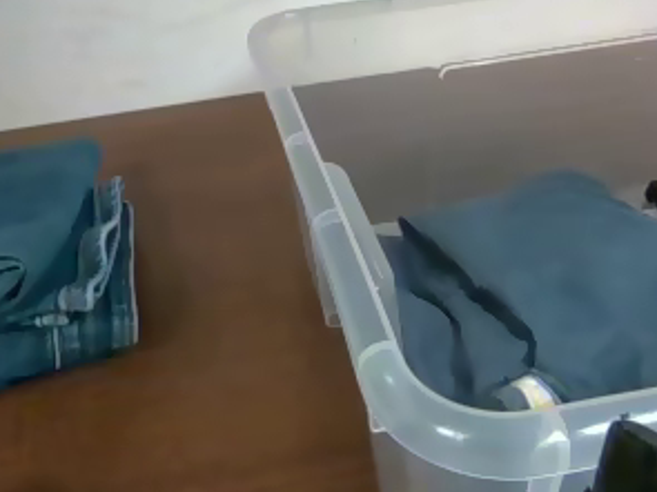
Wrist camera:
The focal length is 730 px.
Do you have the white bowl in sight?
Nope.

At which pixel can you see the container, and how far away, in cm?
(428, 408), 15.6 centimetres

Estimate the distance between the camera and pixel (448, 183). Answer in cm. Tell me briefly.
Its depth is about 42.8 centimetres.

